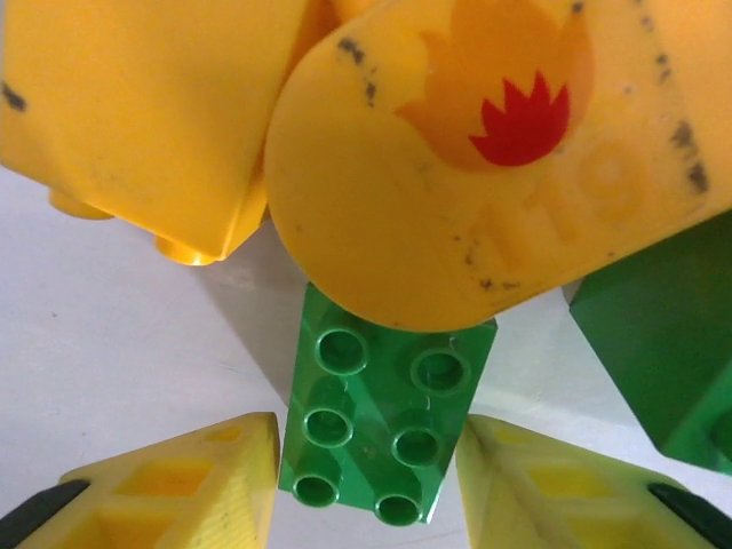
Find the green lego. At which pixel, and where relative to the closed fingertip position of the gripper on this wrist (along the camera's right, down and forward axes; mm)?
(383, 424), offset (2, -7, -13)

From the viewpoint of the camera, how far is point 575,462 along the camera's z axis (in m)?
0.071

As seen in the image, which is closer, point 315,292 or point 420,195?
point 420,195

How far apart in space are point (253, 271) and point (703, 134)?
0.077m

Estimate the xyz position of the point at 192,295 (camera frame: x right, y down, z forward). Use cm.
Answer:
(-3.7, 0.5, 9.8)

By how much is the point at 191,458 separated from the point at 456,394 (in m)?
0.045

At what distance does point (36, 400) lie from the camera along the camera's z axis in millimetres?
116

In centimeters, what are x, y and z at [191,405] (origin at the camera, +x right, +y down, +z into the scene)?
(-4.3, 3.2, 11.1)

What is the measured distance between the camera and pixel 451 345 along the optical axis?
0.071 metres

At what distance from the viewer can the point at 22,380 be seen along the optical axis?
0.114 m

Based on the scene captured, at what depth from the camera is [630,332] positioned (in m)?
0.068

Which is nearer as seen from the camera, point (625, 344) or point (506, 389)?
point (625, 344)

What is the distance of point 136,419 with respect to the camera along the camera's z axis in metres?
0.115

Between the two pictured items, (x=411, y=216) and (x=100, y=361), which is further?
(x=100, y=361)

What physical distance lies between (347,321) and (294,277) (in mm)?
25

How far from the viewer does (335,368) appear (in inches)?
2.91

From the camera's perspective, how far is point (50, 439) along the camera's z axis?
4.78 inches

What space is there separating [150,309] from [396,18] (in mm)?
83
